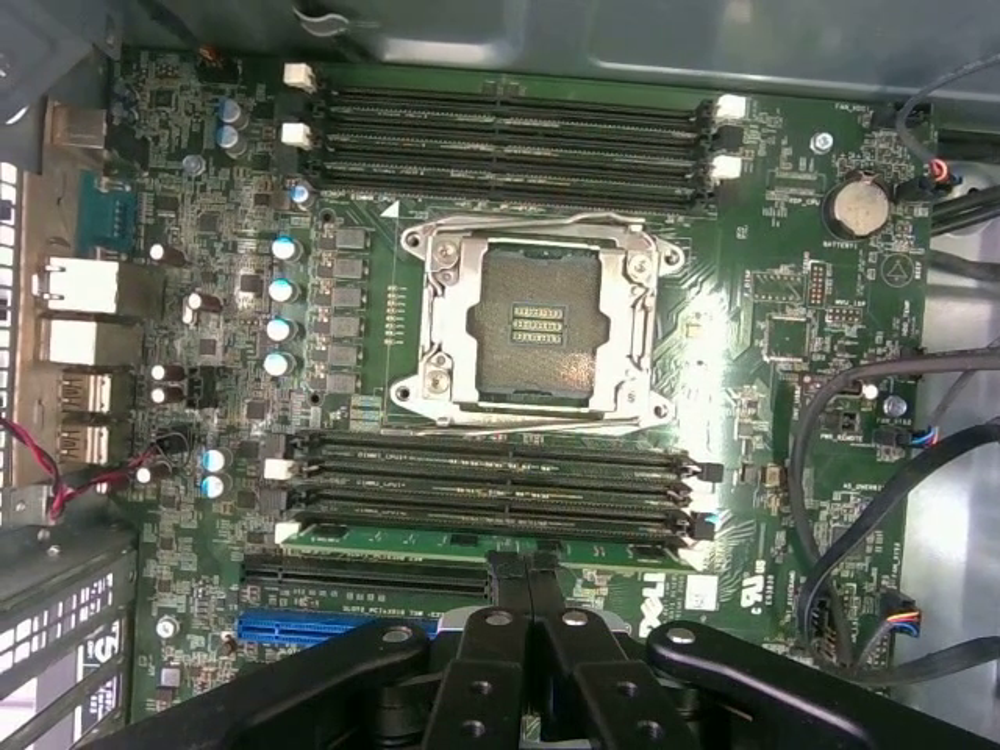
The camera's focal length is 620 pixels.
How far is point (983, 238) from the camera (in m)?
0.242
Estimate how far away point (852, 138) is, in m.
0.227
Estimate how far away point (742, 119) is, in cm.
21.1
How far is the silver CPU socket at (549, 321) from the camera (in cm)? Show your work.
True size ≈ 8.4 cm
Edge pixels: (422, 320), (653, 323)
Size in the image = √((653 - 422)² + (323 - 320)²) = 231 px
Distance from the camera = focal length · true size / size in the image = 620 · 8.4 / 231 = 22.5 cm
